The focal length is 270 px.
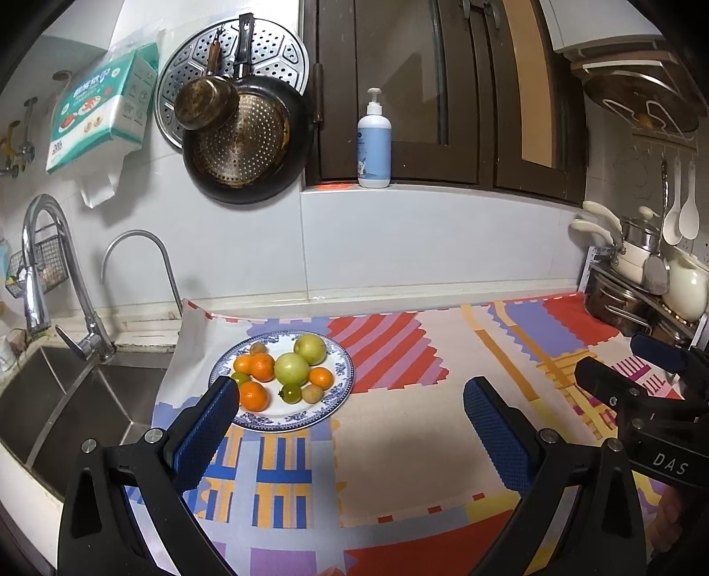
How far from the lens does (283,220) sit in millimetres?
453

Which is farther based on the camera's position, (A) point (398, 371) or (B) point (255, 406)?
(A) point (398, 371)

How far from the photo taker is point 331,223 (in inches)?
18.27

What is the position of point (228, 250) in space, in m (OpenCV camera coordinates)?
(-0.229, -0.094, 0.466)

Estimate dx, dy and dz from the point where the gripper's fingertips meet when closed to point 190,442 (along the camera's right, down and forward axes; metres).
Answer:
(-0.050, 0.009, -0.065)

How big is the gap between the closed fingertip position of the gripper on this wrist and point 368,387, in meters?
0.261

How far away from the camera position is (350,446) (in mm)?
287

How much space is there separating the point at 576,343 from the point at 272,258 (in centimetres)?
64.4

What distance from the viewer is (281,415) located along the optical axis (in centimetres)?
32.2

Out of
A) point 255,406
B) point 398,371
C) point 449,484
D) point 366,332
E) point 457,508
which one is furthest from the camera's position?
point 366,332

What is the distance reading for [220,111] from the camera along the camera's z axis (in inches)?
11.58

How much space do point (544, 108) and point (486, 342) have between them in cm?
61.1

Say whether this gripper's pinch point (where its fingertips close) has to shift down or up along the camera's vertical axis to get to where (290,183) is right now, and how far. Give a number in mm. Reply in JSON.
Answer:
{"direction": "up", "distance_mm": 230}

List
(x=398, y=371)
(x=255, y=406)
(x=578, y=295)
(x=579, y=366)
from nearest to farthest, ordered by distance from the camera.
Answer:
(x=579, y=366), (x=255, y=406), (x=398, y=371), (x=578, y=295)

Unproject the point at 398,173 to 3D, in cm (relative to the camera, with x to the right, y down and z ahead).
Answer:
(9.4, -25.5, 49.6)

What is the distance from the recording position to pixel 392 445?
286 millimetres

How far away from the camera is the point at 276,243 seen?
0.471 m

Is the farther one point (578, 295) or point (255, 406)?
point (578, 295)

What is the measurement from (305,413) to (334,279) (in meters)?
0.269

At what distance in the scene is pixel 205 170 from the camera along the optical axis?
0.357 m

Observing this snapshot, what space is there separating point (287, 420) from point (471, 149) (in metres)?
0.605

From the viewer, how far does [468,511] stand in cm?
19.6

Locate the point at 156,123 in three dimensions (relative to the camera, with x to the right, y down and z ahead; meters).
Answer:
(-0.358, -0.327, 0.322)

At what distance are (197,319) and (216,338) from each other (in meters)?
0.054

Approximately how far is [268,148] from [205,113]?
0.381 ft

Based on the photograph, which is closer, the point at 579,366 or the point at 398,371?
the point at 579,366

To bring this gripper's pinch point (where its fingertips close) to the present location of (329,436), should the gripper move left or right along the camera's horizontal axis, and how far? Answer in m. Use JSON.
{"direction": "left", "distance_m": 0.026}
